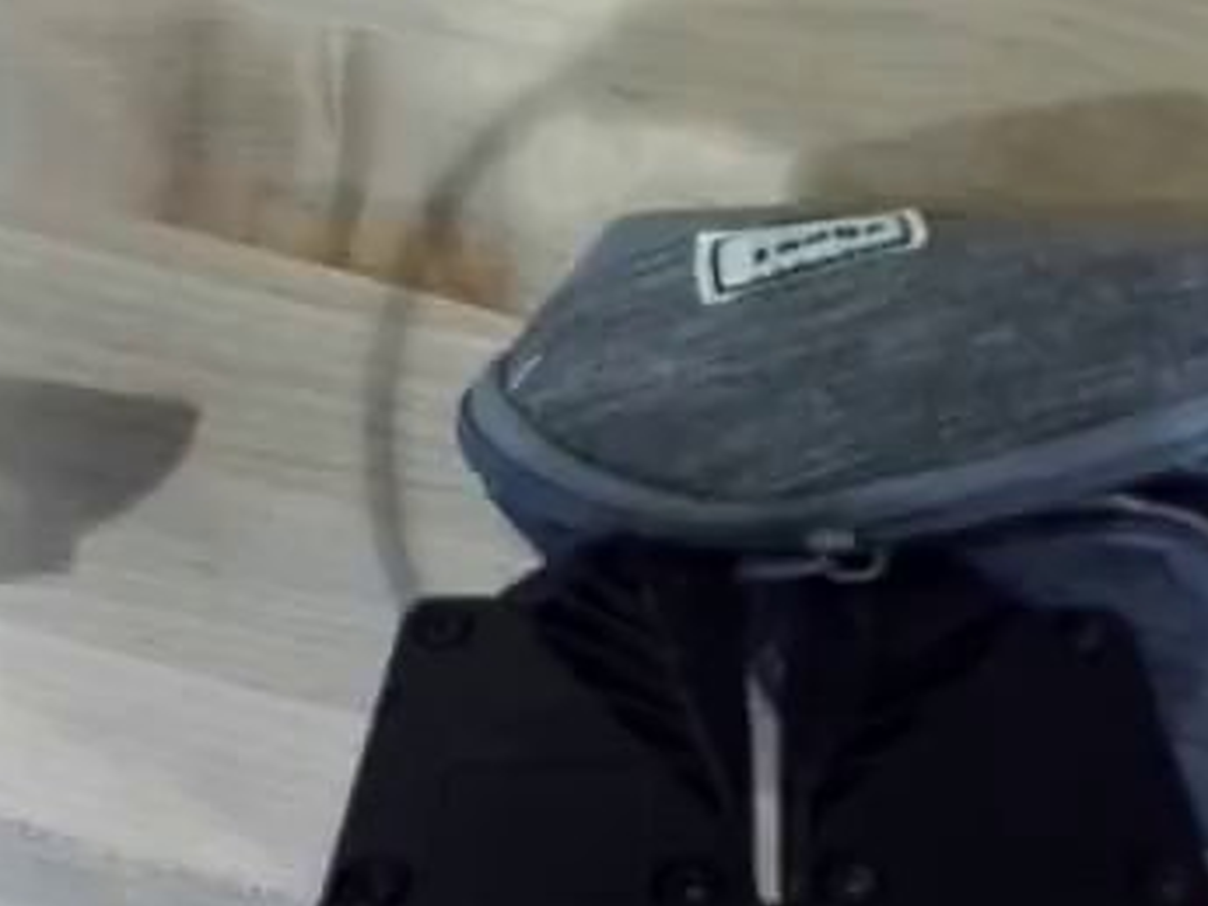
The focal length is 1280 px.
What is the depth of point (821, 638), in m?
0.16
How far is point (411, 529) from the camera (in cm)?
26.2
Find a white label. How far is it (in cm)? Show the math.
Position in the image: (747, 260)
Edge pixels: (699, 269), (922, 244)
Apparent size = √((922 - 699)² + (269 - 244)²) = 224 px
Real size ≈ 3.5 cm
Depth = focal length × real size / apparent size = 1280 × 3.5 / 224 = 20.0 cm
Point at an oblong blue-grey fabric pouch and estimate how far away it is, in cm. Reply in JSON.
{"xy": [800, 386], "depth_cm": 18.4}
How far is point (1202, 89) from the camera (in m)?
0.24
